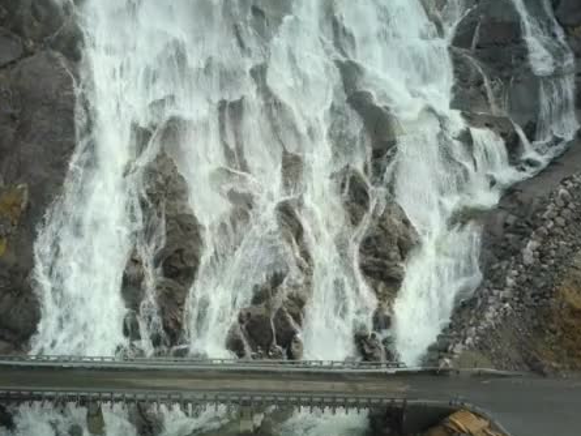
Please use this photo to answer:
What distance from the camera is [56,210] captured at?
30239mm

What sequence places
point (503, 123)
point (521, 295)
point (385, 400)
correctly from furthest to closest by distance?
point (503, 123)
point (521, 295)
point (385, 400)

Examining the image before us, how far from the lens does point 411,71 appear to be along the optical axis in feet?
122

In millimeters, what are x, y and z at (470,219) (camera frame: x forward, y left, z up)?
(32823, -7318, -80)

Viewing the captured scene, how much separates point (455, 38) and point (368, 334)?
667 inches

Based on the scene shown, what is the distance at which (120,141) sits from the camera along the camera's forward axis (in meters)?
31.9

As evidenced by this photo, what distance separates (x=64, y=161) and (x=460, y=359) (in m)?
16.6

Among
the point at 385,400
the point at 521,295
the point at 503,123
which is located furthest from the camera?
the point at 503,123

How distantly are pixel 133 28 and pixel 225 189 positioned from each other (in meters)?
8.71

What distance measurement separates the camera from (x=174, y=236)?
29.9m

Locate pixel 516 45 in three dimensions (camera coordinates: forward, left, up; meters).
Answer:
(38.86, -10.84, 8.31)

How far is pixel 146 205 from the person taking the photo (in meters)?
30.5

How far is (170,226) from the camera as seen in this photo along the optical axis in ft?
98.6

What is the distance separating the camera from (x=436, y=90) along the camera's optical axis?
37.1 meters

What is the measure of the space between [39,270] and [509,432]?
17155mm

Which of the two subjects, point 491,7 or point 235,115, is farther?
point 491,7

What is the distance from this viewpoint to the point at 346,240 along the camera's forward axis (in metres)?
31.3

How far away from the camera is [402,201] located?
107 feet

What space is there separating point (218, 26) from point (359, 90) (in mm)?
6753

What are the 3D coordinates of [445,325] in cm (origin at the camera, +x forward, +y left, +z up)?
(3019, -581, -403)

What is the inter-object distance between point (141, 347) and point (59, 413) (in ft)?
12.1

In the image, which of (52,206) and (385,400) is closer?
(385,400)
